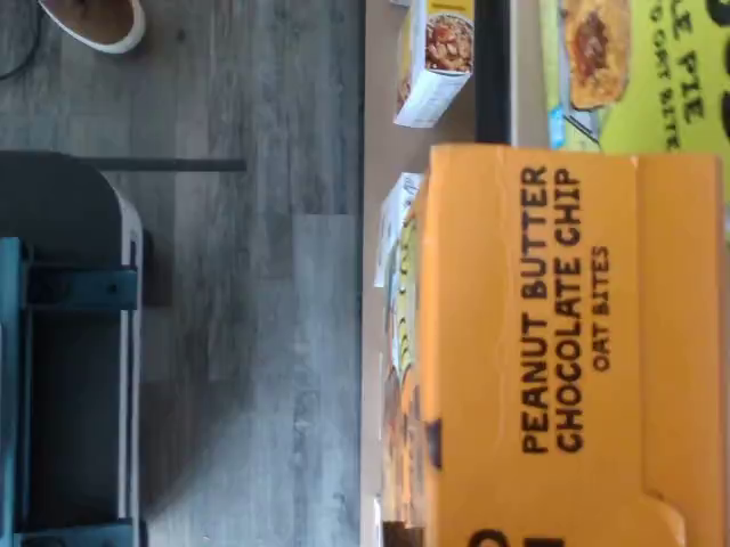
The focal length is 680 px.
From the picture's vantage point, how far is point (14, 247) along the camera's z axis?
608 millimetres

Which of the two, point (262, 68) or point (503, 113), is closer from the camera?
point (503, 113)

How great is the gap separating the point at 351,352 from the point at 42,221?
48.3 centimetres

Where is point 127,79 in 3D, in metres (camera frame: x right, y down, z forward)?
(-0.368, -0.307, 1.029)

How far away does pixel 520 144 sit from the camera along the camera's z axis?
12.90 inches

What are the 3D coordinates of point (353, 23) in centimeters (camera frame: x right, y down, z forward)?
(-3.4, -40.9, 107.6)

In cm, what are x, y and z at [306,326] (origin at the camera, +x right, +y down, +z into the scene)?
(-10.2, 6.0, 102.0)

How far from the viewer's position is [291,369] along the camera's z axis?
1.010m

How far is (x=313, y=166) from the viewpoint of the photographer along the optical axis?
41.16 inches

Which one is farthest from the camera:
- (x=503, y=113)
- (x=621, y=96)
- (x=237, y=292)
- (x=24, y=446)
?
(x=237, y=292)

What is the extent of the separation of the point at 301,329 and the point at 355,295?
3.75 inches

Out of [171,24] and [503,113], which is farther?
[171,24]

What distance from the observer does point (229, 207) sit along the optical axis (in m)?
1.023

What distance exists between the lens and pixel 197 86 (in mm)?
1038

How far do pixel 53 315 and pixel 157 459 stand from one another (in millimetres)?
381

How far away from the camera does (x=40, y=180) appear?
67.5 cm

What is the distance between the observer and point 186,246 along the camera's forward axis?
1.010m

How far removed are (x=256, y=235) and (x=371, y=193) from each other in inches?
7.35

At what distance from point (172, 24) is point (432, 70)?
0.466 meters

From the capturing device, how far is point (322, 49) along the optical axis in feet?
3.496

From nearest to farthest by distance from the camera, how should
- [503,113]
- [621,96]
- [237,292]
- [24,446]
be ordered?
[621,96], [503,113], [24,446], [237,292]

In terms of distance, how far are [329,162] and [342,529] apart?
1.779 ft
